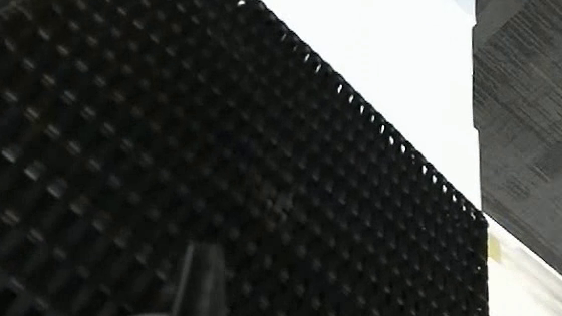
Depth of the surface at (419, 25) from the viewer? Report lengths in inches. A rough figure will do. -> 34 inches.
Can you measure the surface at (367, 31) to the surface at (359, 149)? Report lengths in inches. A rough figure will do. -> 12 inches.
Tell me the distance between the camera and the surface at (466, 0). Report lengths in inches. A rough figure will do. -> 42 inches.
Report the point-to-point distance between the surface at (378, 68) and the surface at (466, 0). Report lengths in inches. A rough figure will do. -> 16 inches.
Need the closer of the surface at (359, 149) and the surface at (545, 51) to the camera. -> The surface at (359, 149).
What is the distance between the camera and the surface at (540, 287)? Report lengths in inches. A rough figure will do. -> 67 inches.
